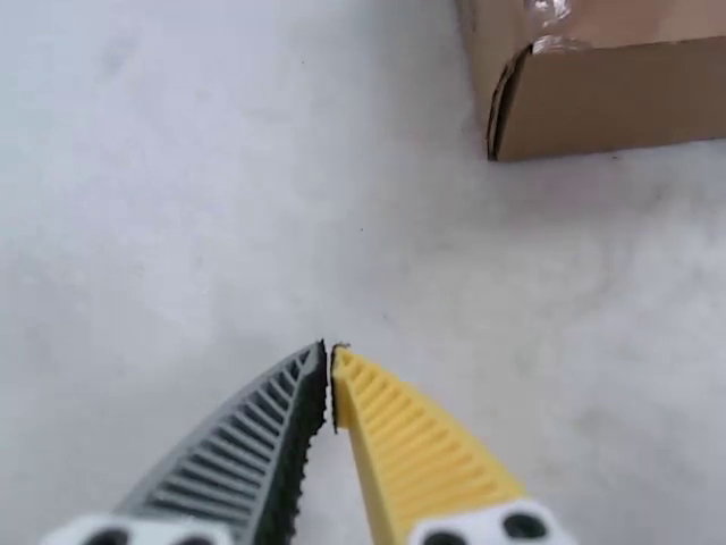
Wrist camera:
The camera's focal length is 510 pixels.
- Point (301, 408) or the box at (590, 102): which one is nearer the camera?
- Point (301, 408).
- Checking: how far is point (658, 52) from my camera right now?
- About 0.134 meters.
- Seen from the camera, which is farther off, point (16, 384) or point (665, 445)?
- Point (16, 384).
